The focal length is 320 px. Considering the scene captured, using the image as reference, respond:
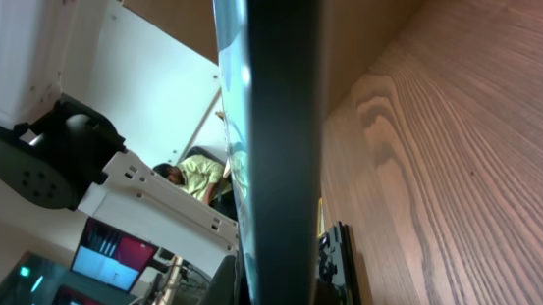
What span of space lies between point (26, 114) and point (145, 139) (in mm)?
2250

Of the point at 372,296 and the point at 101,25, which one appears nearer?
the point at 372,296

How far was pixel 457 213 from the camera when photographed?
0.364 meters

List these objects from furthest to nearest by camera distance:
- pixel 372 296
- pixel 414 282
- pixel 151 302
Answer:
pixel 151 302, pixel 372 296, pixel 414 282

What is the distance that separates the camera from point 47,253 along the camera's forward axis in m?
2.821

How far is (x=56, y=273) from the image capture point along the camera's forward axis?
9.445 feet

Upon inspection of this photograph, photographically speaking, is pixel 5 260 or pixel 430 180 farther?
pixel 5 260

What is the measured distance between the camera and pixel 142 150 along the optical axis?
7.906 ft

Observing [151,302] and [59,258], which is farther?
[59,258]

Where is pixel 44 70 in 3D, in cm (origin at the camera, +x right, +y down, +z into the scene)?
(-18.8, -6.8, 25.1)

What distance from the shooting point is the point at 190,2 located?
70.5cm

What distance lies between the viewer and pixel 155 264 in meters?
1.497

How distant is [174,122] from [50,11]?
2191 millimetres

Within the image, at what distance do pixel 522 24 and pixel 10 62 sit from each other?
55.6cm

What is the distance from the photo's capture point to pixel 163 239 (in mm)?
323

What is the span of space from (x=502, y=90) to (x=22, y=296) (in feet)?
12.117

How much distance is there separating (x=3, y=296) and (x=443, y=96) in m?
3.630

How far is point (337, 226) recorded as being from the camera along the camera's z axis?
1.723ft

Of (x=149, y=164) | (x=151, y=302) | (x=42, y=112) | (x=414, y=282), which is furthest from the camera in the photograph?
(x=149, y=164)

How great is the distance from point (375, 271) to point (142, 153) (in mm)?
2300

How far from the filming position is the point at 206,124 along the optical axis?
2.353 m

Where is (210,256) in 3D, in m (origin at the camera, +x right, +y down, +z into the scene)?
(-0.065, 0.110, 0.334)

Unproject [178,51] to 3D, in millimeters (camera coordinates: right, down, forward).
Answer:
(-637, -690, 2133)
